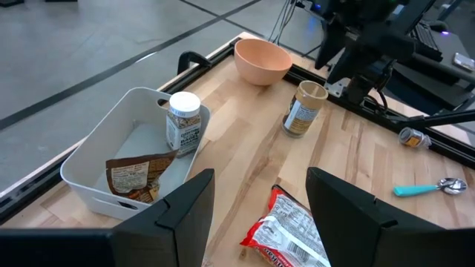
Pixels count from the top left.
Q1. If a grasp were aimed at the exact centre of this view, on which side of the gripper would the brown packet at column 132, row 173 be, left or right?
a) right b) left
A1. b)

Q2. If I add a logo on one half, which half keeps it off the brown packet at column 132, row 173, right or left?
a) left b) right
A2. b)

